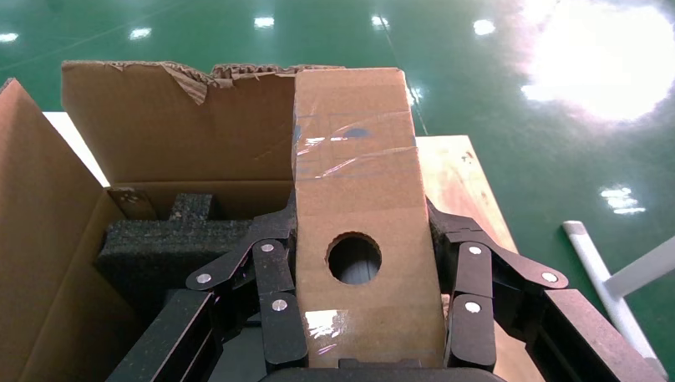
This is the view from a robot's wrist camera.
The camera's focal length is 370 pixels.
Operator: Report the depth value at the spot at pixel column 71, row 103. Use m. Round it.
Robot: I'd say 0.32m.
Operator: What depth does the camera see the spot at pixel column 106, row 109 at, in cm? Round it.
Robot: Estimated at 33cm.
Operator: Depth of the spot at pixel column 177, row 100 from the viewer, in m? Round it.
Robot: 0.33m from the camera.
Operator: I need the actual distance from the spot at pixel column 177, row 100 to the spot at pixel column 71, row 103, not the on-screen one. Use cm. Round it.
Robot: That's roughly 9cm.
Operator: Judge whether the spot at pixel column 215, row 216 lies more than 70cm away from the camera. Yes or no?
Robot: No.
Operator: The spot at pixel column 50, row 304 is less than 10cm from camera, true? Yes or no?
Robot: No.
